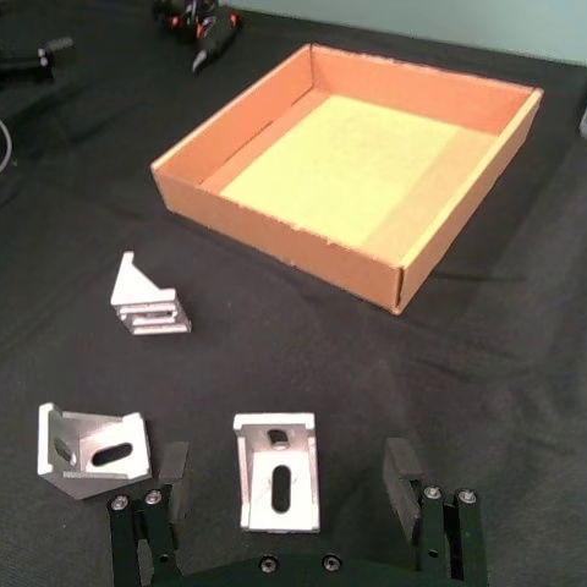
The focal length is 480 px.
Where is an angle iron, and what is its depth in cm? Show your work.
Location: (279, 486)
Edges: (274, 413), (279, 532)
Span in the image = sqrt((279 - 274)^2 + (532 - 413)^2) = 119 px
Real span ≈ 5.4 cm
Depth = focal length * real span / span in the image = 480 * 5.4 / 119 = 21.8 cm
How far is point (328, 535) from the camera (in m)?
0.216
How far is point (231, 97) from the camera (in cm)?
47.5
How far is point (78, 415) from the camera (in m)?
0.244
